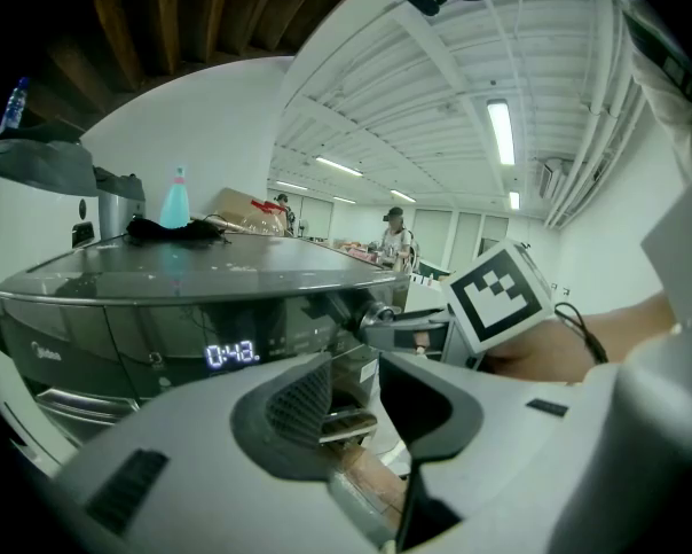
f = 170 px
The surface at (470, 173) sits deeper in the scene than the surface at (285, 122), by 0.47 m.
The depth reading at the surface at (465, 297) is 0.11 m.
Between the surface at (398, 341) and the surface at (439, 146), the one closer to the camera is the surface at (398, 341).
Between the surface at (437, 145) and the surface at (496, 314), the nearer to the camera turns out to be the surface at (496, 314).
